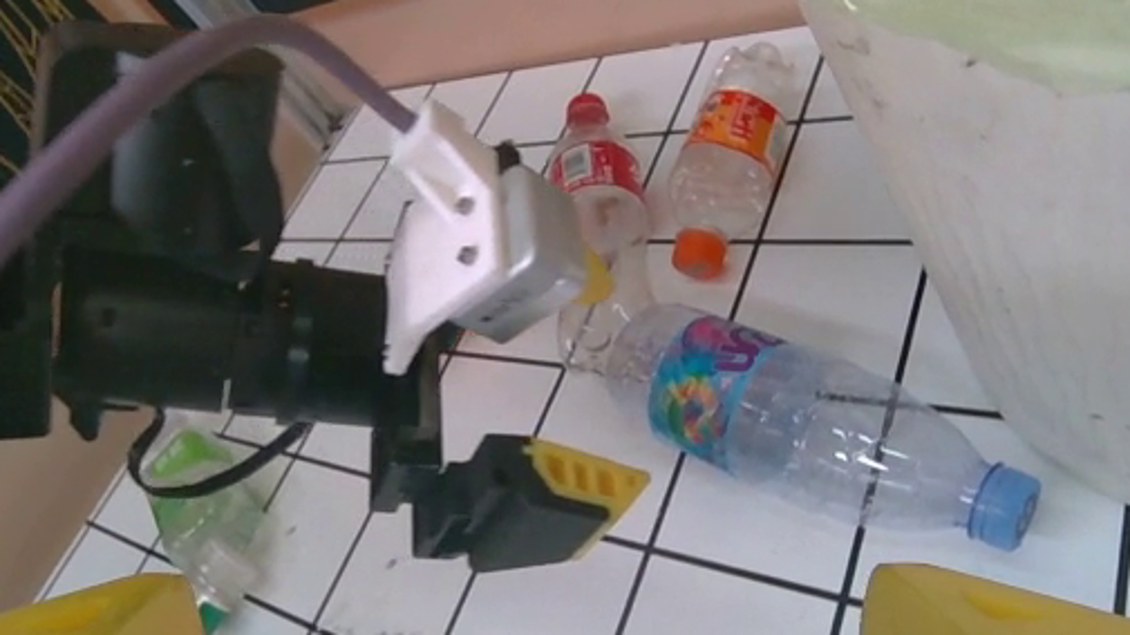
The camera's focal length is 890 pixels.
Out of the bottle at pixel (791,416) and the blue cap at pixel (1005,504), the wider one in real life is the bottle.
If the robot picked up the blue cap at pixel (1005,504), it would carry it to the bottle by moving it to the left in the frame.
